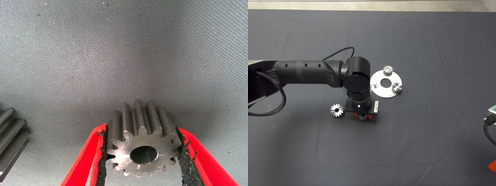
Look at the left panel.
Can you estimate how wide the smaller gear near <141, 145> actually is? Report lengths in centimetres.
4.0
Tell me the distance from the camera to the smaller gear near <141, 145>. Report lengths in centimetres.
7.6
